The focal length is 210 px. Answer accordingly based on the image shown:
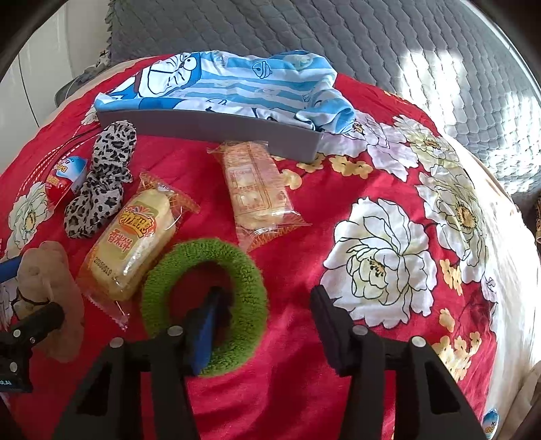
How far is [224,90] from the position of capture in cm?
25.7

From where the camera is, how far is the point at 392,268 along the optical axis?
0.430 feet

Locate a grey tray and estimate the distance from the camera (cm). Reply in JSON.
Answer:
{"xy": [216, 130], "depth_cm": 18.4}

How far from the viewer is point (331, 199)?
0.516 ft

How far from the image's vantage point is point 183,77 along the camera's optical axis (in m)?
0.266

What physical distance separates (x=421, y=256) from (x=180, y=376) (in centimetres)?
17.8

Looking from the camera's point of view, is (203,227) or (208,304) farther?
(203,227)

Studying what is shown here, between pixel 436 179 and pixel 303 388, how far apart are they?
27.0 cm

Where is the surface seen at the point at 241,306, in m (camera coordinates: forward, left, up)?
(0.096, 0.013, -0.034)

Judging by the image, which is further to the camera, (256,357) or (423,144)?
(423,144)

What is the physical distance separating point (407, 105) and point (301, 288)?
1.512 ft

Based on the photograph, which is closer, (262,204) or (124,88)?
(262,204)

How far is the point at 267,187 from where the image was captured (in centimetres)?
13.5

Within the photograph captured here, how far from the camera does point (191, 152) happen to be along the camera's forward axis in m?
0.180

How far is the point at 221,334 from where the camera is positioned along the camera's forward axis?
93 mm

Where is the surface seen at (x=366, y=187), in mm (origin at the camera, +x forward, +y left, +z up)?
(161, -84, 41)

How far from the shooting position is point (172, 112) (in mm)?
174

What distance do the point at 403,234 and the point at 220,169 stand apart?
0.163 metres
